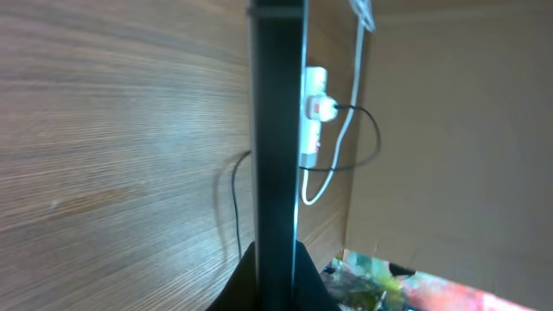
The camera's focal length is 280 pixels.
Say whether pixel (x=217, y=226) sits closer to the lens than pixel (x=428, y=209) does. Yes
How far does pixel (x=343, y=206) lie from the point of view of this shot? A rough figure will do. 91 centimetres
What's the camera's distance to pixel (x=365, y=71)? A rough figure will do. 87 centimetres
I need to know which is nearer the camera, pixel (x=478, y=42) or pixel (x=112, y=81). Pixel (x=112, y=81)
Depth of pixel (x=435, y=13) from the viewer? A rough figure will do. 75 centimetres
